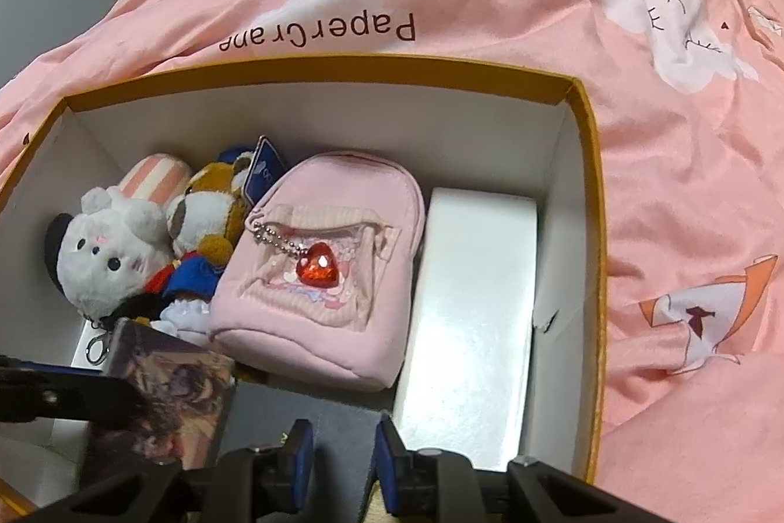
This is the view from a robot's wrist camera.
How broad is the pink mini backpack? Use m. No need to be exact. 0.09
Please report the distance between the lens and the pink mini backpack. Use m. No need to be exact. 0.19
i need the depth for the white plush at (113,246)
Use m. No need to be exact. 0.22
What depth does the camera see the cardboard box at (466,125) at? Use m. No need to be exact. 0.18
